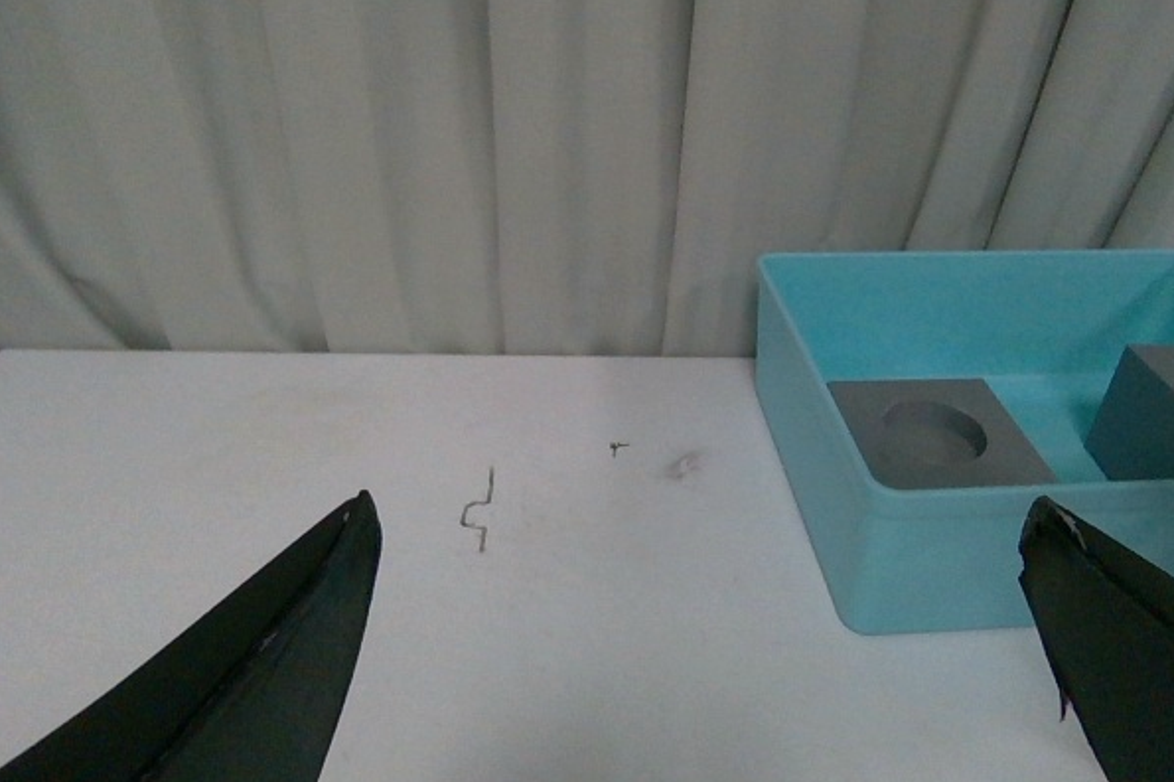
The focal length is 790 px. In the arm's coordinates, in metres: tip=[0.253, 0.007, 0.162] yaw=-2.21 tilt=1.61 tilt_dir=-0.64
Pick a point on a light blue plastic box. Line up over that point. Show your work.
Light blue plastic box: at (910, 577)
Spot straight below the gripper: below the picture
Offset right in the picture ≈ 0.137 m
Offset up in the picture ≈ 0.193 m
Picture right, in the arm's axes = (cos(yaw), sin(yaw)) = (cos(-2.21), sin(-2.21)) = (-0.597, -0.803)
Picture up, in the arm's axes = (-sin(yaw), cos(yaw)) = (0.803, -0.597)
Move = offset right × picture right + offset up × picture up = 0.137 × (-0.597, -0.803) + 0.193 × (0.803, -0.597) = (0.073, -0.225) m
Goal = tip + move = (0.253, 0.007) + (0.073, -0.225) = (0.326, -0.218) m
Distance to move = √(0.073² + (-0.225)²) = 0.237 m
Lined up before the move (within 0.02 m)? 0.237 ≥ 0.02, so no
